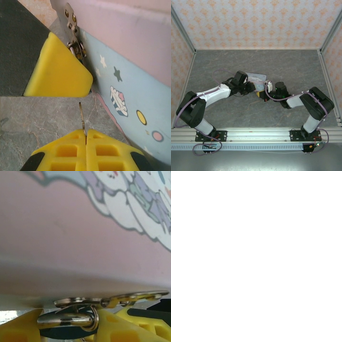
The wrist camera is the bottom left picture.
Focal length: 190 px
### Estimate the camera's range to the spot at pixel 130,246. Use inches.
2.2 in

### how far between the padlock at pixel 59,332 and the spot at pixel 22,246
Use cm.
5.0 cm

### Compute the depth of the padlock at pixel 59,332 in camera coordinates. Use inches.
2.8 in

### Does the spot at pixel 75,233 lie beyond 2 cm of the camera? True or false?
true

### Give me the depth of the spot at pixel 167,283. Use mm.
67 mm

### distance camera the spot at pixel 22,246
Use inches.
1.3 in

